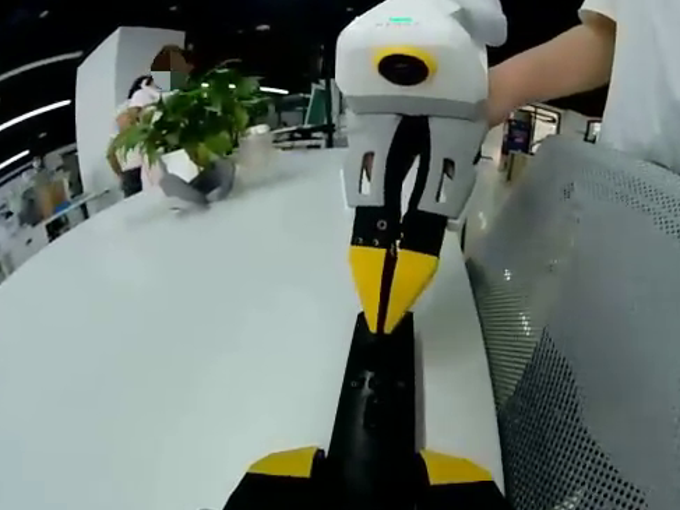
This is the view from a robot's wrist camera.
What's the difference between how far the surface at x=267, y=211 is and how far the surface at x=330, y=373 is from the camera? Reply in plain English. Answer: About 307 mm.
camera to the surface at x=436, y=424 distance pls
Reply in plain English. Answer: Somewhere near 127 mm.
Is the surface at x=376, y=154 set back farther from the camera than the surface at x=312, y=239? Answer: No
I want to know how far the surface at x=422, y=186 is from the camera. Reply in plain English. Answer: 158 mm, roughly.
Say the depth of the surface at x=462, y=389. Reply in plain English. Answer: Around 145 mm.
